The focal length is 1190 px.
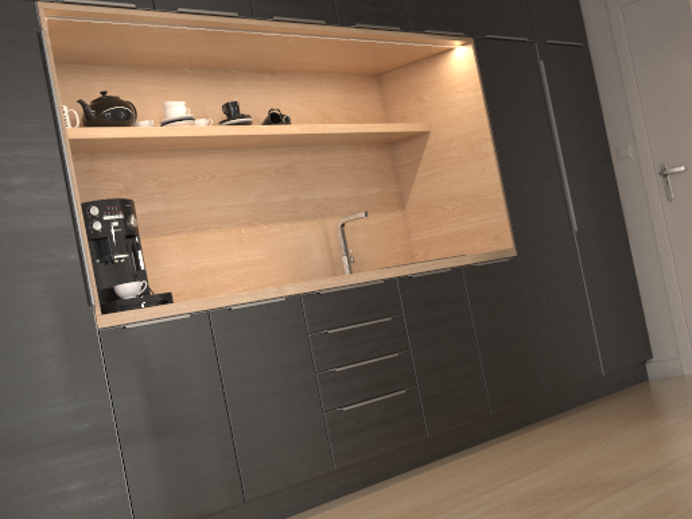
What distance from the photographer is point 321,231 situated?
18.7 feet

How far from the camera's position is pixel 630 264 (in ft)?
22.2

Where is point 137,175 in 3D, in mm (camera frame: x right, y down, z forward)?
(-853, -342, 4859)

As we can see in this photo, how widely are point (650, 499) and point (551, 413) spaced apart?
240cm

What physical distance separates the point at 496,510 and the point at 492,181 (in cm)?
240

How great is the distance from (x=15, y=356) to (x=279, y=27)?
1890 mm

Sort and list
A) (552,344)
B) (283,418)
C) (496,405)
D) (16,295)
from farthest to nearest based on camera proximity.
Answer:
(552,344) → (496,405) → (283,418) → (16,295)

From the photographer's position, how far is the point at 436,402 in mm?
5148

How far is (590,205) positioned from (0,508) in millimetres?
3988

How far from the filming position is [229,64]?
5276mm

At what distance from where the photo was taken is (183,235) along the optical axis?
16.4 feet

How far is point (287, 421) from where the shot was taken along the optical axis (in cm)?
442

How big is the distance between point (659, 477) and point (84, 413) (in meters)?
1.83

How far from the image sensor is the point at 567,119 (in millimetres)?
6487

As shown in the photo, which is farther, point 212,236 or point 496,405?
point 496,405

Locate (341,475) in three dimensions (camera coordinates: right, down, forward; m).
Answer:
(-0.02, 0.84, 4.67)

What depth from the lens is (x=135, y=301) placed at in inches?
157

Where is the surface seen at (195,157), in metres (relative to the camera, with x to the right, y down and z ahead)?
(-0.65, -0.44, 5.14)

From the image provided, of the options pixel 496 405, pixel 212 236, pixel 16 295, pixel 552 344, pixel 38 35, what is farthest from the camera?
pixel 552 344

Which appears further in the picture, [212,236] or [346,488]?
[212,236]

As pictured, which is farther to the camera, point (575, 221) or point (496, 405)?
point (575, 221)

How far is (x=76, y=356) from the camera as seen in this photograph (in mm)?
3737

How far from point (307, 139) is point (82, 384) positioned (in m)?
2.11
